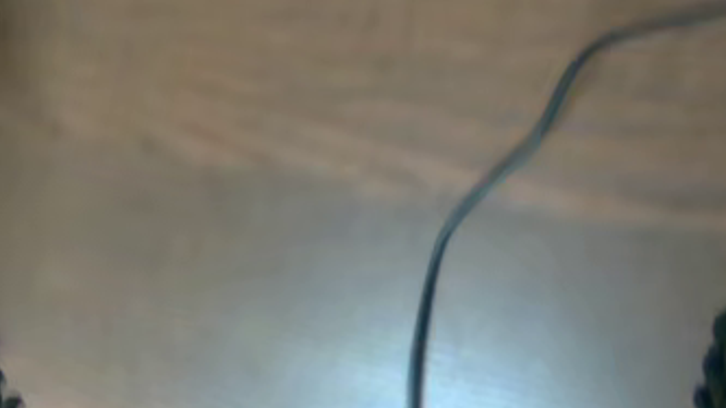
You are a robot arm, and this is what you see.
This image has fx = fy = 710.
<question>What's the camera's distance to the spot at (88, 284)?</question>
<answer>Somewhere near 48.4 cm.</answer>
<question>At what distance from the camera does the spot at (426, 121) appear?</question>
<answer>Somewhere near 39.1 cm.</answer>
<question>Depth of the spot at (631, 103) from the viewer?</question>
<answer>Somewhere near 35.2 cm.</answer>
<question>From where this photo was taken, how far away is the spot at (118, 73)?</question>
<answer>About 47.4 cm.</answer>
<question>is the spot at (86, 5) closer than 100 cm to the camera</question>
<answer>yep</answer>
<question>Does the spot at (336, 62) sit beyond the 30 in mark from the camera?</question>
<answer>nope</answer>
